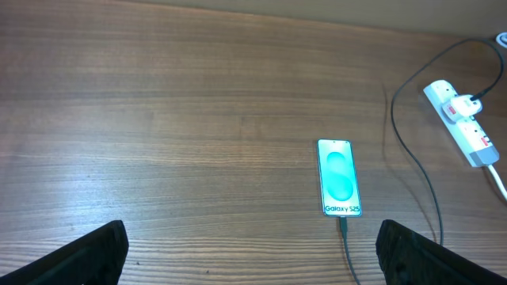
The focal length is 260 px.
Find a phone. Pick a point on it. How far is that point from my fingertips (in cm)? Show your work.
Where the fingertips would meet: at (251, 234), depth ≈ 9.5 cm
Phone: at (337, 169), depth ≈ 48.1 cm
Ahead = object depth − fingertip depth = 48.1 − 9.5 = 38.6 cm
Right of the fingertips ≈ 15.6 cm
Down from the fingertips ≈ 1.5 cm
Straight-line distance = √(ahead² + right² + down²) = √(38.6² + 15.6² + 1.5²) = 41.7 cm
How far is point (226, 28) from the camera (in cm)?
58.0
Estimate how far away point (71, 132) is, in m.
0.437
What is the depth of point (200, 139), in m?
0.467
